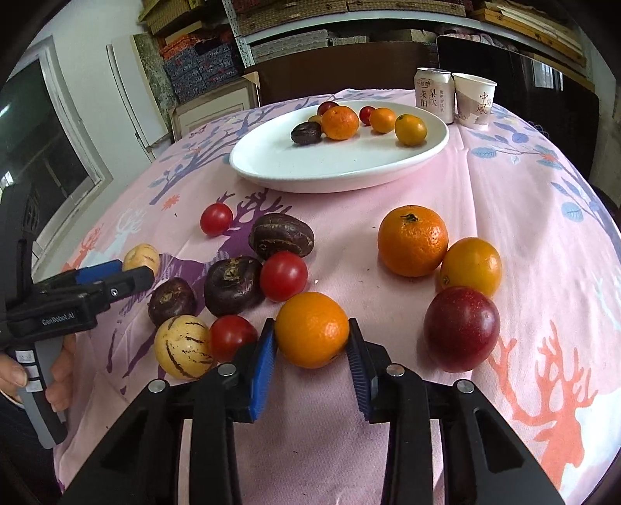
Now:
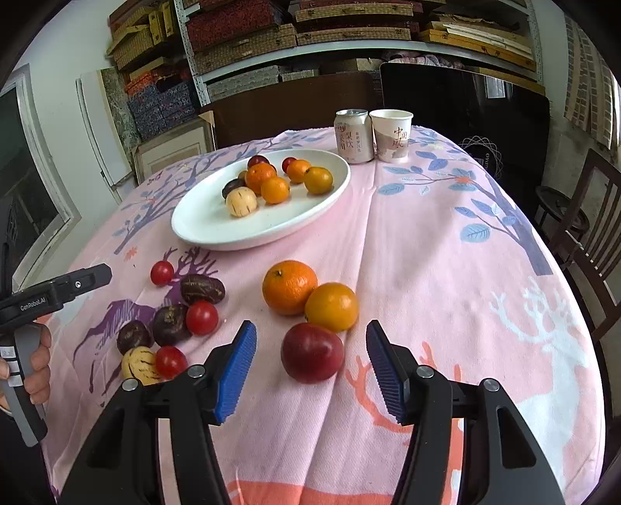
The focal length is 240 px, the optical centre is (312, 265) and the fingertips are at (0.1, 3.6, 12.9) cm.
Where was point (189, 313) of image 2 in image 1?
[266, 268]
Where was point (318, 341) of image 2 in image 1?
[480, 312]
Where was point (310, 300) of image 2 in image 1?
[450, 257]
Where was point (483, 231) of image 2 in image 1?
[578, 211]
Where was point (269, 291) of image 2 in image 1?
[396, 241]
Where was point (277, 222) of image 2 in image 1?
[373, 165]
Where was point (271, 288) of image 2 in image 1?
[399, 237]
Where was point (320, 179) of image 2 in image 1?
[415, 128]
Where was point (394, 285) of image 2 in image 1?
[518, 251]
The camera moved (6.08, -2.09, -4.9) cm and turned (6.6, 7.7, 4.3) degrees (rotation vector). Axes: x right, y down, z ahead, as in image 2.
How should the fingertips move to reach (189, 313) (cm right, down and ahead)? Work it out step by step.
Same point in image 1: (266, 268)
Lens distortion: too large to triangulate
Estimated depth: about 18.2 cm
Right of the camera: about -10.5 cm
Down from the camera: about 4.1 cm
Offset = (right, down, depth) - fingertips = (-10.5, 4.1, 18.2) - (0.1, 3.6, 12.9) = (-10.6, 0.5, 5.3) cm
Would the fingertips close on that exact spot? no
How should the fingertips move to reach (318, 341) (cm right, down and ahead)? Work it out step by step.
Same point in image 1: (480, 312)
Lens distortion: too large to triangulate
Estimated depth: about 13.7 cm
Right of the camera: about 0.4 cm
Down from the camera: about 4.5 cm
Offset = (right, down, depth) - fingertips = (0.4, 4.5, 13.7) - (0.1, 3.6, 12.9) = (0.3, 0.9, 0.8) cm
Would the fingertips close on that exact spot? maybe
